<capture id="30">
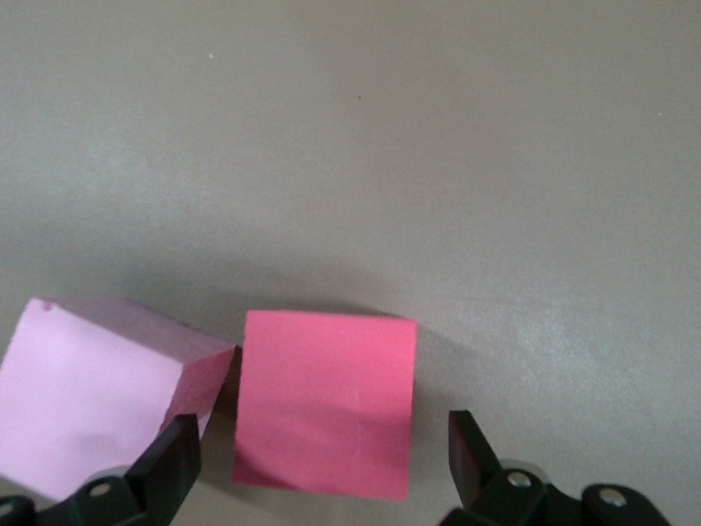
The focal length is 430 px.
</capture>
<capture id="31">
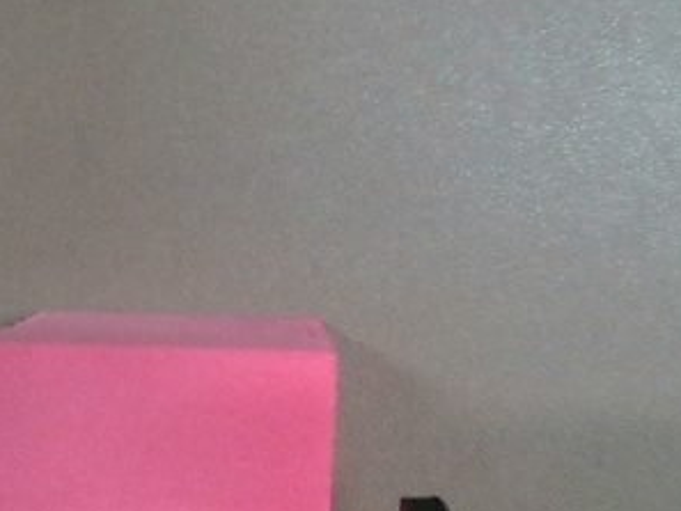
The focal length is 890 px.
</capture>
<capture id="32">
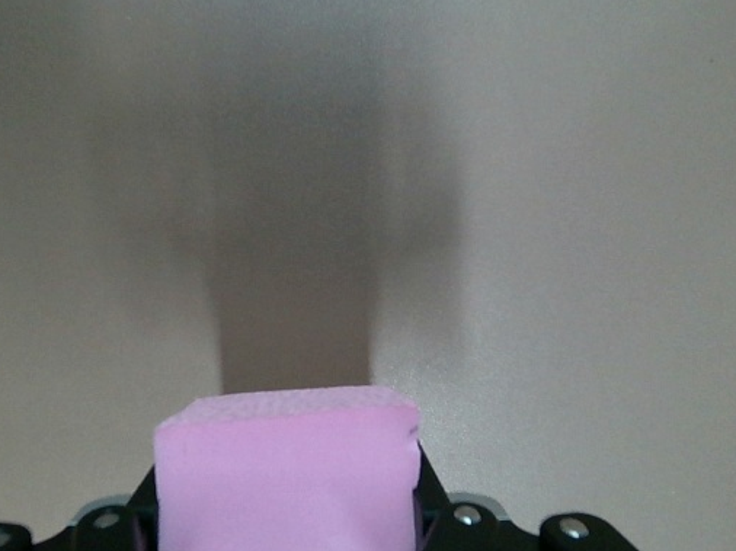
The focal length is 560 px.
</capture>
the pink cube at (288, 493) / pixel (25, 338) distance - 16.6cm
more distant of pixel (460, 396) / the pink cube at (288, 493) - Pixel (460, 396)
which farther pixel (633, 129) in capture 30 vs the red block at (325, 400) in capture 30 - Pixel (633, 129) in capture 30
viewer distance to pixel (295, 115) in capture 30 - 21.4cm
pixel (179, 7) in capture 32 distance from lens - 21.6cm
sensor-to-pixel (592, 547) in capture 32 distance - 10.5cm
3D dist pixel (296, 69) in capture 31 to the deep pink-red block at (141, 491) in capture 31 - 9.9cm
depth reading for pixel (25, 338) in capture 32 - 22.6cm
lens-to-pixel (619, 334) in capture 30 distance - 19.6cm
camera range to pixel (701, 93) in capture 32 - 22.4cm
